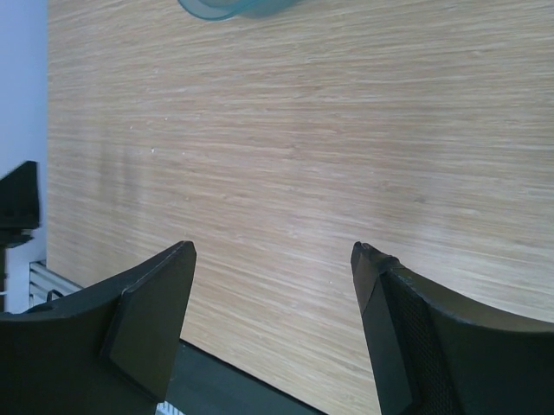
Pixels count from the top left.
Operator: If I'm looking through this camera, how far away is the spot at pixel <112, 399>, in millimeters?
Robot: 81 millimeters.
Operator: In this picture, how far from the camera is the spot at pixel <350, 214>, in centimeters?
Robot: 33.8 centimeters.
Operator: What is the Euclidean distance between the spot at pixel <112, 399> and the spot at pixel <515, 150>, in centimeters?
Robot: 30.2 centimeters.
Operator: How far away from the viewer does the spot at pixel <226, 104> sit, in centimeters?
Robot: 41.5 centimeters.
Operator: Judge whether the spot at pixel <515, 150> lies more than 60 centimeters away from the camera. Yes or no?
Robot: No.
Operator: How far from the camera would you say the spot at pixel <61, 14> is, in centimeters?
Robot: 60.8 centimeters.
